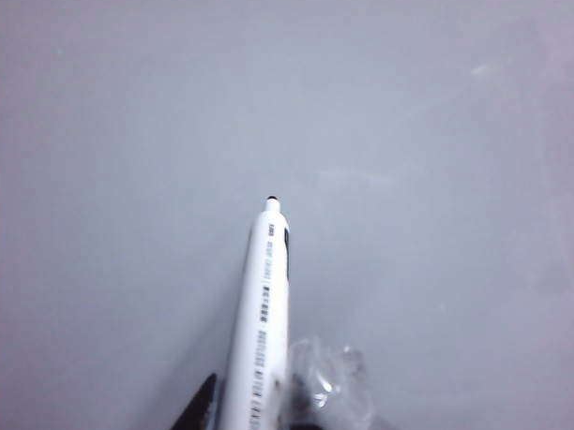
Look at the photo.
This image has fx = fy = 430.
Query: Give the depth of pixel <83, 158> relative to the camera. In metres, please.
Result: roughly 0.194 metres
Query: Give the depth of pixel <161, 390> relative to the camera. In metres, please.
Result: roughly 0.189 metres
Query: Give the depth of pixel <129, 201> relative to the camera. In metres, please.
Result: roughly 0.192 metres
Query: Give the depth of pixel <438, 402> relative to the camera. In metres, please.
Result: roughly 0.184 metres
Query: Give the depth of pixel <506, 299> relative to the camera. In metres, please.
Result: roughly 0.181 metres
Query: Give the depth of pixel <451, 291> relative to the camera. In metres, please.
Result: roughly 0.182 metres
